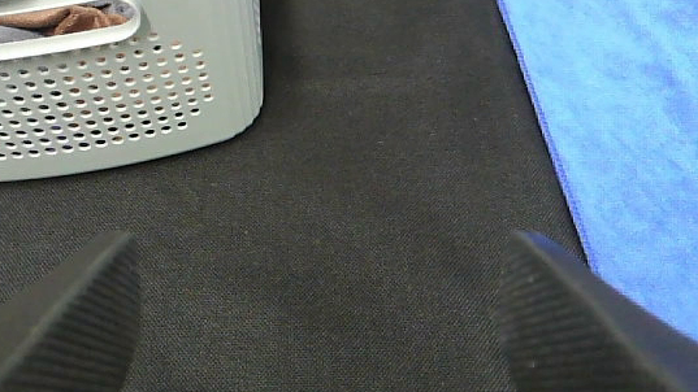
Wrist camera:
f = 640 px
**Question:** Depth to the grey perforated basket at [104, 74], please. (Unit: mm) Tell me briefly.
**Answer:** The grey perforated basket at [104, 74] appears at a camera distance of 363 millimeters.

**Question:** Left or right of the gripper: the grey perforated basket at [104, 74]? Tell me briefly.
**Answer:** The grey perforated basket at [104, 74] lies to the gripper's left.

